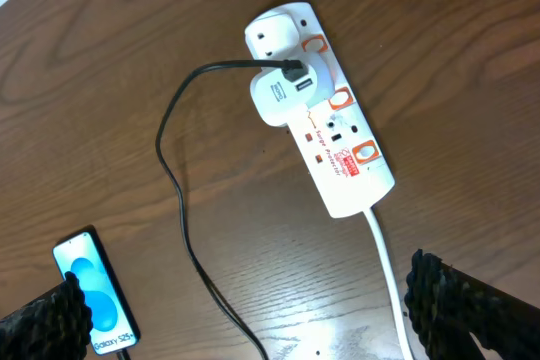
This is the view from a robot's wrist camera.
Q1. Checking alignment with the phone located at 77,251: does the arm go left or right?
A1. left

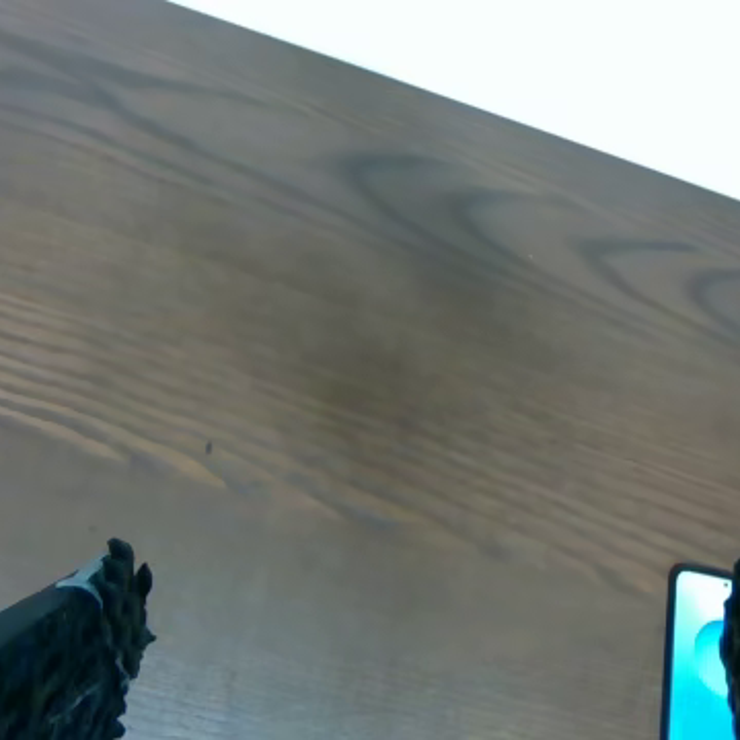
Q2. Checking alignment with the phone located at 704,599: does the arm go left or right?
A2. right

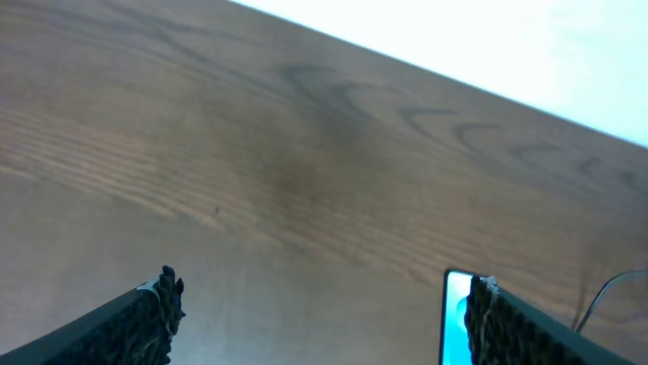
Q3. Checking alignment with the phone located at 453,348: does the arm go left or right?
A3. right

